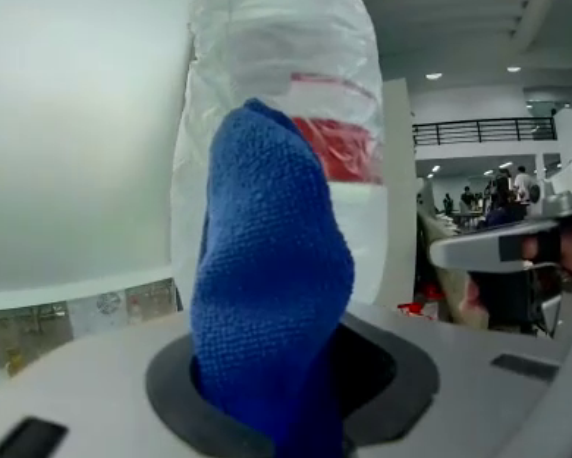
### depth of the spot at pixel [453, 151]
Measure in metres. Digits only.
5.06

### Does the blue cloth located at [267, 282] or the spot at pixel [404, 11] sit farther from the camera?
spot at pixel [404, 11]

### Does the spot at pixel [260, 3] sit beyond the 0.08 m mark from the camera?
yes

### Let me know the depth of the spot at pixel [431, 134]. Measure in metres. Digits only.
5.55

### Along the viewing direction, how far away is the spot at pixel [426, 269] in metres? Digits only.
1.31

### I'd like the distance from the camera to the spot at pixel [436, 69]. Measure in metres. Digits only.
1.83

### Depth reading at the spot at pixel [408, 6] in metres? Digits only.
1.25

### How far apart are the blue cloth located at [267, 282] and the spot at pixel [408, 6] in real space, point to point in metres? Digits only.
2.62

